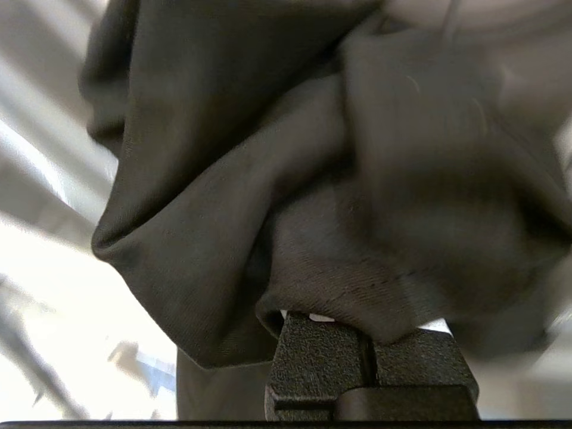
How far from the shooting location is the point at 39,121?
0.653 ft

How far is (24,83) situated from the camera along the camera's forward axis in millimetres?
189

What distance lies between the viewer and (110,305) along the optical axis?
0.280m

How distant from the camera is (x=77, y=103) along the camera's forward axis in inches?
7.49

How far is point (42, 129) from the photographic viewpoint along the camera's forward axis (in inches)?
7.92

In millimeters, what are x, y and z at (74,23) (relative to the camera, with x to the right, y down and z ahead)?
(-88, -80, 169)

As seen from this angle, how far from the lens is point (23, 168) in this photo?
0.702 ft

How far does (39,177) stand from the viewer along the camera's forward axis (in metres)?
0.215

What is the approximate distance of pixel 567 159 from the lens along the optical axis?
151mm

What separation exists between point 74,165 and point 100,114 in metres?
0.040

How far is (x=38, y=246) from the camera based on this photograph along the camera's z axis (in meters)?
0.260

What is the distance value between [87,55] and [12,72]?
4.2 cm

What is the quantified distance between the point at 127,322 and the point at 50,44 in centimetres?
19.2

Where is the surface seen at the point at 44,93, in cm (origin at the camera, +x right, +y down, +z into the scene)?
(-11.3, -5.7, 19.0)

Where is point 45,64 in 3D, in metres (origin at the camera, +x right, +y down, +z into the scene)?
(-0.107, -0.067, 0.181)
